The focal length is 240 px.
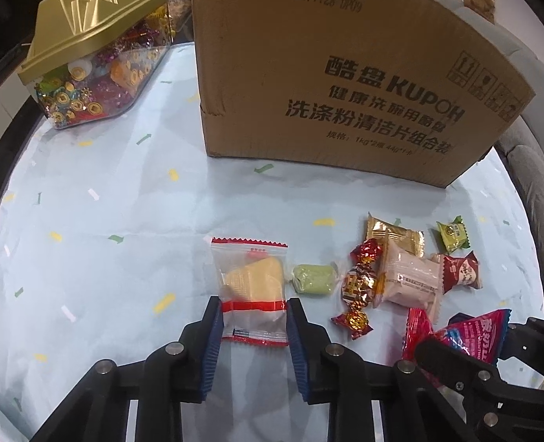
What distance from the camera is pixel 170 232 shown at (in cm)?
14.8

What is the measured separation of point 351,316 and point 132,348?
136 millimetres

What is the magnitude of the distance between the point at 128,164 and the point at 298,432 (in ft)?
0.752

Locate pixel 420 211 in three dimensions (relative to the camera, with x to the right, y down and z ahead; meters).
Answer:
(0.131, -0.011, 0.184)

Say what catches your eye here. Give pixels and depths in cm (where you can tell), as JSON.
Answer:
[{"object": "gold lid", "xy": [88, 17]}, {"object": "large cardboard box", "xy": [336, 75], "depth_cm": 11.1}, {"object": "grey sofa", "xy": [532, 181]}, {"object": "light blue tablecloth", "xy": [100, 220], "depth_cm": 14.5}]

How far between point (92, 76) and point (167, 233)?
174mm

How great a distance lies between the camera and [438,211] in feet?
0.619

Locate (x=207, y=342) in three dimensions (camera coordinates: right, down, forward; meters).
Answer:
(-0.024, 0.045, 0.079)

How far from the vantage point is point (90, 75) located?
0.144 metres

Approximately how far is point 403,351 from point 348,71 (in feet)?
0.535

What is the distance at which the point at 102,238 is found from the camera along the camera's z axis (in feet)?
0.456

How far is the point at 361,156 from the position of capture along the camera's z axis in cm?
17.3

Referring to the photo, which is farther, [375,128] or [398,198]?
[398,198]

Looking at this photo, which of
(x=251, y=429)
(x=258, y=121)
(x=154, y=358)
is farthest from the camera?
(x=258, y=121)

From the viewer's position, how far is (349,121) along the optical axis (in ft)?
0.466

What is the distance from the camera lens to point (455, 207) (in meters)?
0.196

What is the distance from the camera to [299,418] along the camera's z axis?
10.7 centimetres

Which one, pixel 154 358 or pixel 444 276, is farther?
pixel 444 276
